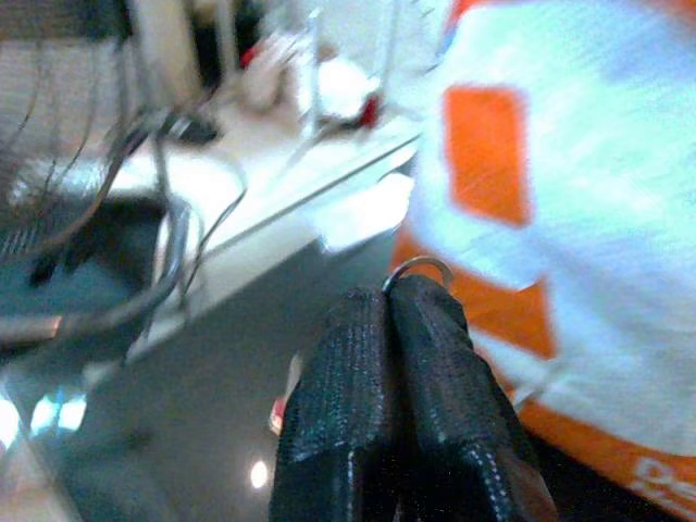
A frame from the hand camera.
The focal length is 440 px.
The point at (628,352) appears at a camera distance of 16.8 cm.
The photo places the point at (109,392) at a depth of 26.0 cm.
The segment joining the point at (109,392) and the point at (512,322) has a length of 23.1 cm.
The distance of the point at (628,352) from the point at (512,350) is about 5.0 cm.
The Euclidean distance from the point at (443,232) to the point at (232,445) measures 16.3 cm.
